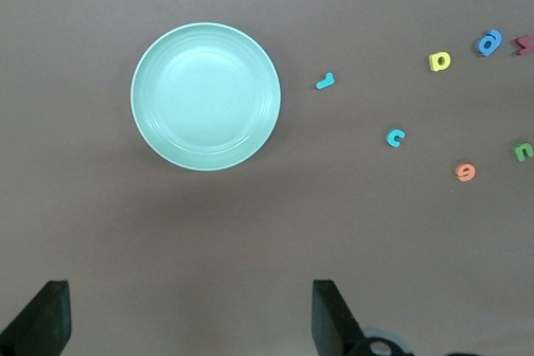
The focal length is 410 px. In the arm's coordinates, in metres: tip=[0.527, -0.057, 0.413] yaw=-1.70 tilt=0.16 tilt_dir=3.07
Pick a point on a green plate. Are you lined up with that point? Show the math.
Green plate: at (205, 91)
Going straight down, the gripper lands at: (207, 106)
Error right in the picture ≈ -0.004 m
Error up in the picture ≈ 0.021 m
Picture right, in the arm's axes = (cos(yaw), sin(yaw)) = (cos(-1.70), sin(-1.70)) = (-0.129, -0.992)
Picture up, in the arm's axes = (-sin(yaw), cos(yaw)) = (0.992, -0.129)
Move = error right × picture right + error up × picture up = -0.004 × (-0.129, -0.992) + 0.021 × (0.992, -0.129) = (0.021, 0.001) m
Target = tip + move = (0.527, -0.057) + (0.021, 0.001) = (0.548, -0.056) m
Distance to move = √(0.021² + 0.001²) = 0.021 m
Lined up (within 0.02 m)? 0.021 ≥ 0.02, so no
